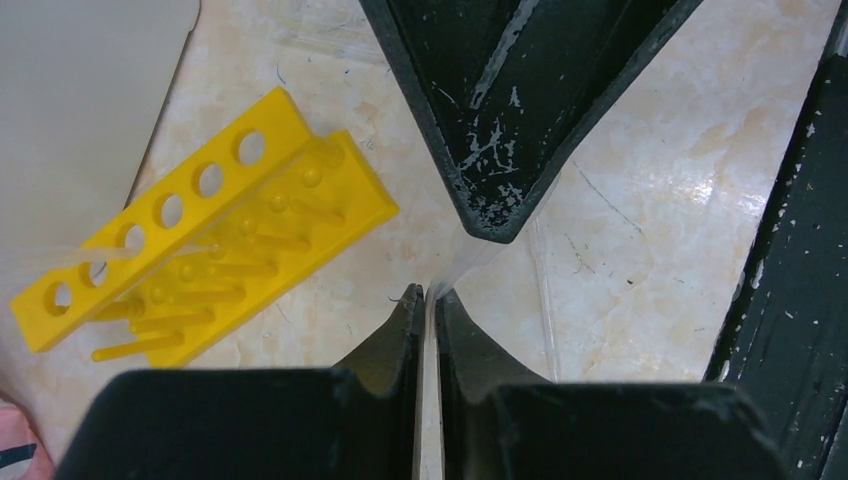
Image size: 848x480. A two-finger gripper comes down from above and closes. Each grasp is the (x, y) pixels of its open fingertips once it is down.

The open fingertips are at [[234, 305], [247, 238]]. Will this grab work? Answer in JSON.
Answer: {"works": false, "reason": "blocked"}

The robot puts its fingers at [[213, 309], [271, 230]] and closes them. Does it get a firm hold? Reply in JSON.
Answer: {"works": false, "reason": "slips"}

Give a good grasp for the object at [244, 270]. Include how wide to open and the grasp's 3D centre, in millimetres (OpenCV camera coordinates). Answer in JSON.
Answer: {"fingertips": [[200, 269], [285, 269]], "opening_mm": 73, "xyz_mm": [-142, 22, 324]}

